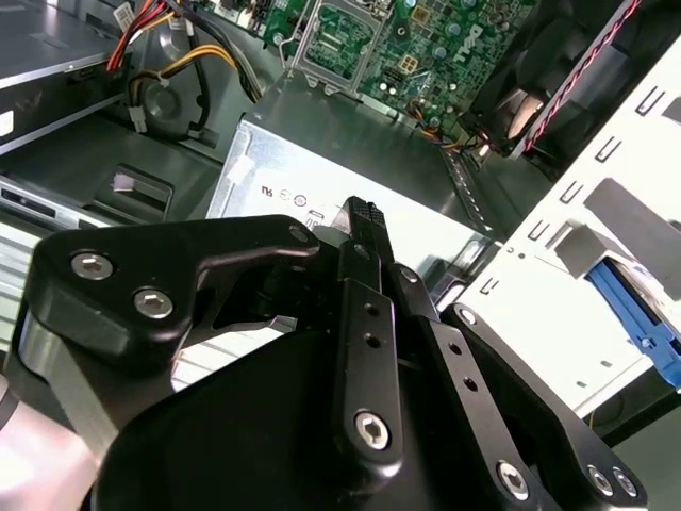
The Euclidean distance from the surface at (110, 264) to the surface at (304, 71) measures 25 cm.
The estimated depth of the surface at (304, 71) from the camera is 29 cm.
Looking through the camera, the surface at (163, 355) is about 7 cm away.
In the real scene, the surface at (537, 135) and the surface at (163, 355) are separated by 18 cm, point to point.
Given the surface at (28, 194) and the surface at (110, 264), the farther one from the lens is the surface at (28, 194).
